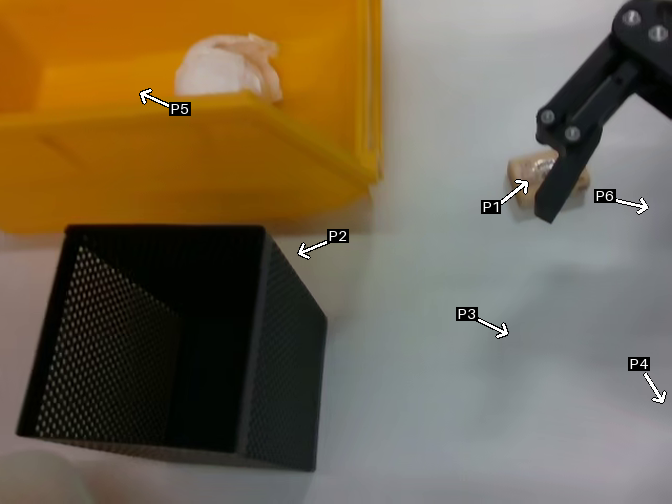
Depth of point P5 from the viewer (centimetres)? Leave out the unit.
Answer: 37.8
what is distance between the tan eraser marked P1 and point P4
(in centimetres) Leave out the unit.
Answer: 11.1
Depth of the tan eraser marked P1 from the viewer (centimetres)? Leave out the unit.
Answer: 30.4
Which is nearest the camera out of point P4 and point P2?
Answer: point P4
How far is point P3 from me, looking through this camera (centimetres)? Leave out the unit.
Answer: 29.1
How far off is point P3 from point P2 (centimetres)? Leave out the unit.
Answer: 10.7
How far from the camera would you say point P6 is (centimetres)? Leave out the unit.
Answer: 30.2
